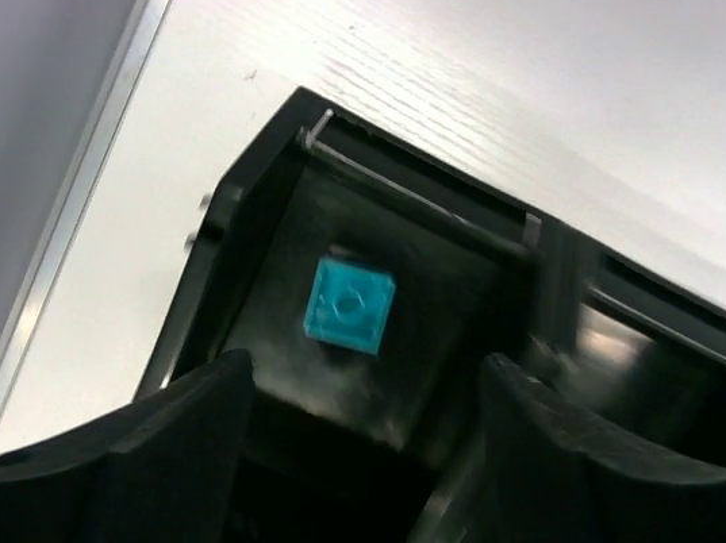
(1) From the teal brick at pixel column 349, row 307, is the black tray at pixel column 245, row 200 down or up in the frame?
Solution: up
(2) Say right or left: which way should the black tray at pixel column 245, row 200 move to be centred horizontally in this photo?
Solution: right
